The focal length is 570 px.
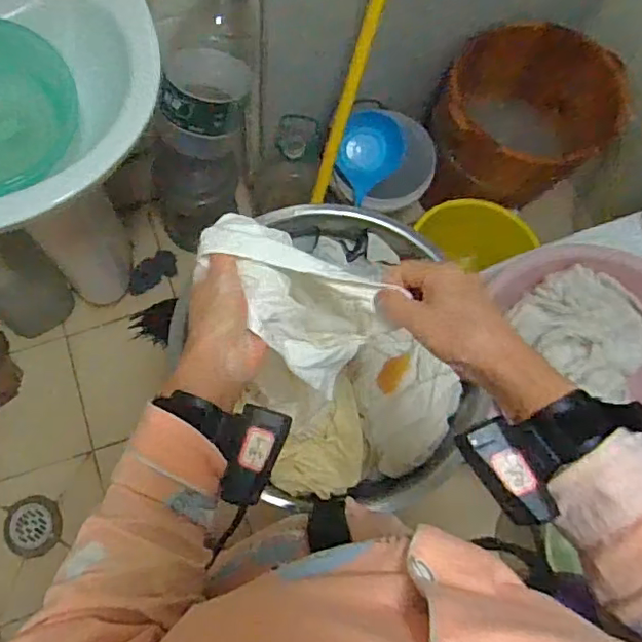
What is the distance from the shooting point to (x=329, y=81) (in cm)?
127.1

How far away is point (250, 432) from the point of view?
0.400 m

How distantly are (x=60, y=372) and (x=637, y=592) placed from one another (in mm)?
1386

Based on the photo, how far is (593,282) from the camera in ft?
3.478

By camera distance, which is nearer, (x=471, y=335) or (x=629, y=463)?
(x=629, y=463)

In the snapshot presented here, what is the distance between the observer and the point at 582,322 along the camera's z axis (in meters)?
1.084

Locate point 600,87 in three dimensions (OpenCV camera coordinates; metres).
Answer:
(0.615, -0.537, 1.434)

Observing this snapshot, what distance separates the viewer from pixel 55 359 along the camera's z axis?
1444 millimetres

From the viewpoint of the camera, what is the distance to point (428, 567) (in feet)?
1.130

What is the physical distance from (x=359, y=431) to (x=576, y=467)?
49.5cm

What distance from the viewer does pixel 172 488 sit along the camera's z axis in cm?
37.1

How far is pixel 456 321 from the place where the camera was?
44.8cm

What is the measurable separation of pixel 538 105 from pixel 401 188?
429 millimetres

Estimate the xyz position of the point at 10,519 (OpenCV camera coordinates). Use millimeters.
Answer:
(-772, 491, 1313)

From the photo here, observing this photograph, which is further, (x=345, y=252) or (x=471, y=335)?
(x=345, y=252)

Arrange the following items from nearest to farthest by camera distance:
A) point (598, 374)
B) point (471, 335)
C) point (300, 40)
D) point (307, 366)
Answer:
point (471, 335), point (307, 366), point (598, 374), point (300, 40)

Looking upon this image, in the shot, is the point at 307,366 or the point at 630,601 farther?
the point at 307,366

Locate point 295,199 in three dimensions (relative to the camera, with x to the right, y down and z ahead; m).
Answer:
(-0.077, -0.310, 1.452)

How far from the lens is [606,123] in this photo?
145.6cm

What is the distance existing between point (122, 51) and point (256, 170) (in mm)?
683

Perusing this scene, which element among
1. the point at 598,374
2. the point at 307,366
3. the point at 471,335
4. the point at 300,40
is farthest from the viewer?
the point at 300,40

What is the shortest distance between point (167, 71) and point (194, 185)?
37.0cm

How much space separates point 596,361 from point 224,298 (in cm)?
77.6
